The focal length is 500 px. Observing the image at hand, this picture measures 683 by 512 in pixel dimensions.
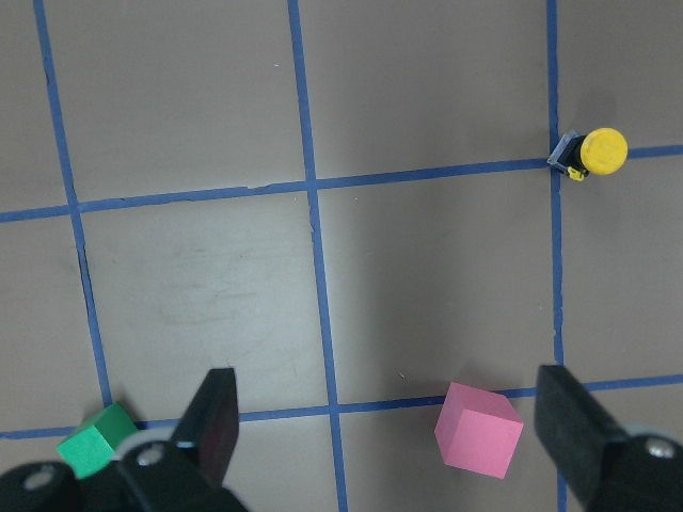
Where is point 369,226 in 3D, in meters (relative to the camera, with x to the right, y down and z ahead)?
(0.019, -0.028, 0.498)

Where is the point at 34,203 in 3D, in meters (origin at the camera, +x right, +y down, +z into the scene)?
(-0.314, -0.051, 0.496)

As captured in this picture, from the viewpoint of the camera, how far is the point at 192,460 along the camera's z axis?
107 millimetres

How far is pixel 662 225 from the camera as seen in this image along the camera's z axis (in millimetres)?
496

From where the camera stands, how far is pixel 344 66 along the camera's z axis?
0.473 m

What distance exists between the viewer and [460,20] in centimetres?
46.5

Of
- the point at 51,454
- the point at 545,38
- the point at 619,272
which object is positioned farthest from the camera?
the point at 51,454

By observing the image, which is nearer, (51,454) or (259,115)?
(259,115)

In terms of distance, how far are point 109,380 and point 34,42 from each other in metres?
0.342

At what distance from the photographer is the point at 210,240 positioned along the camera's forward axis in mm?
501

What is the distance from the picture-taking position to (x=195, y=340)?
519 mm

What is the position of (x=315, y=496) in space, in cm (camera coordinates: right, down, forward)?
(-3.8, 26.6, 54.7)

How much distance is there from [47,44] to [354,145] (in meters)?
0.306

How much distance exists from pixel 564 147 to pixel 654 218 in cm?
12.7

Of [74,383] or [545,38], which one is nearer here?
[545,38]

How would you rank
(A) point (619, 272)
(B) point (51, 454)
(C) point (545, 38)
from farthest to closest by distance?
(B) point (51, 454), (A) point (619, 272), (C) point (545, 38)

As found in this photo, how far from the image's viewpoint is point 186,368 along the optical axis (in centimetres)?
52.4

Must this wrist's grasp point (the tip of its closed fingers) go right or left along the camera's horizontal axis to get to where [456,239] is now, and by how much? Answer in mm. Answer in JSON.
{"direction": "right", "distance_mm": 95}

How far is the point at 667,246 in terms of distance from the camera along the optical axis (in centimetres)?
50.0

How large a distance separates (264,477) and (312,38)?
456 millimetres

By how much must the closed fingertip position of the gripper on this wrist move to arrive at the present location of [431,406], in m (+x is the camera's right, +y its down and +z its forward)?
(0.075, 0.123, 0.370)

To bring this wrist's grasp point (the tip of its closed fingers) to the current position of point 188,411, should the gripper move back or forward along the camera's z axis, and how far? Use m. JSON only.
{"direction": "back", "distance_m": 0.041}

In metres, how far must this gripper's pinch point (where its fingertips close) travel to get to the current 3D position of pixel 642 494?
0.086

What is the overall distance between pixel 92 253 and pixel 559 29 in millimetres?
504

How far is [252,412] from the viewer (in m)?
0.532

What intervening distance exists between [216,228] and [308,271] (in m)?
0.102

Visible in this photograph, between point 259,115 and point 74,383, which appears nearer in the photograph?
point 259,115
